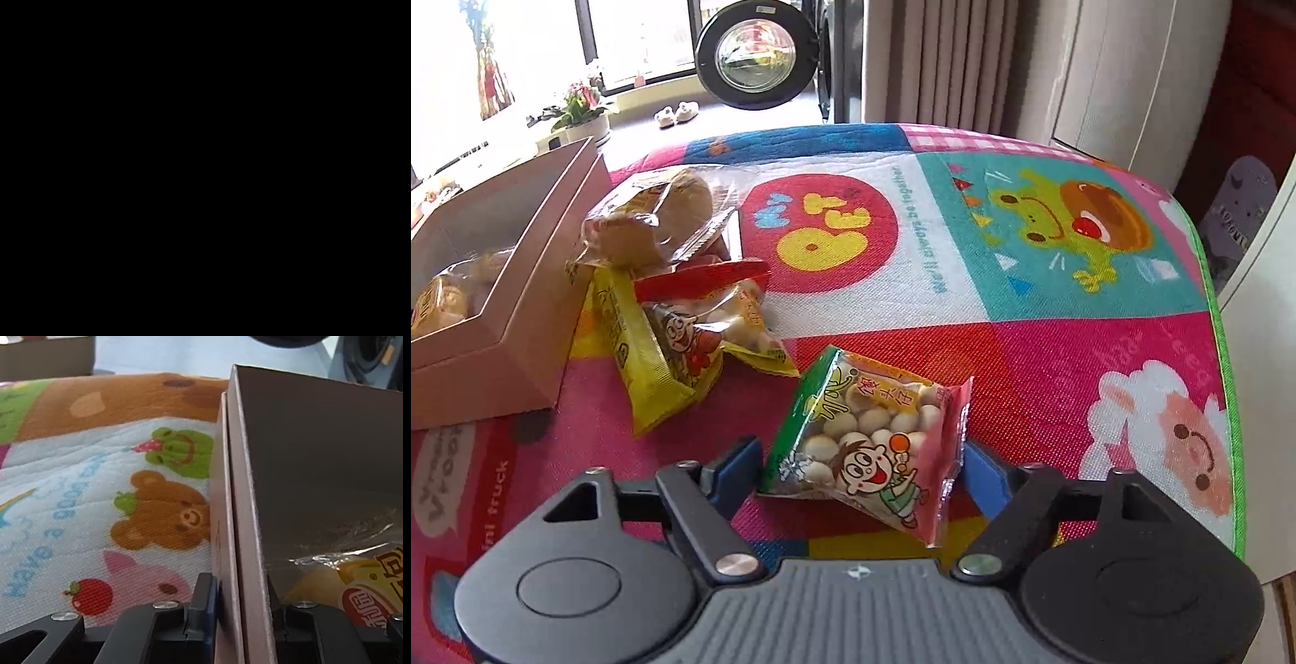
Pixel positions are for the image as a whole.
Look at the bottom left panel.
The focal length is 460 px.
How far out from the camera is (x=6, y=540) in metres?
0.206

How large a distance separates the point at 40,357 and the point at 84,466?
0.717 meters

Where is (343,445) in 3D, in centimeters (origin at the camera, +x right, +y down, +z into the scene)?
(7.5, -2.9, 23.7)

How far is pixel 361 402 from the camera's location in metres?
0.223

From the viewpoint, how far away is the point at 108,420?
31.2cm

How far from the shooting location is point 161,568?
19.4 centimetres

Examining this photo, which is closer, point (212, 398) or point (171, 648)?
point (171, 648)

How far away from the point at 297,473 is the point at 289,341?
1.504m

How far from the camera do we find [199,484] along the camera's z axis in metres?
0.245

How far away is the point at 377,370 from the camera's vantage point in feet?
4.146

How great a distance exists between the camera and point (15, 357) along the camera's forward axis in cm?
85.9

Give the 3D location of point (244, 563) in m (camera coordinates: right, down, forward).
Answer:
(0.011, 0.016, 0.117)

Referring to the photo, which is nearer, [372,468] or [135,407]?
[372,468]

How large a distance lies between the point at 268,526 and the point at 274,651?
5.21 inches

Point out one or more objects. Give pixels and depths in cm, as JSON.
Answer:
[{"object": "open pink cardboard box", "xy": [384, 442], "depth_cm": 23.6}]

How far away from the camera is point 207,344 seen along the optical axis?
1.936 metres
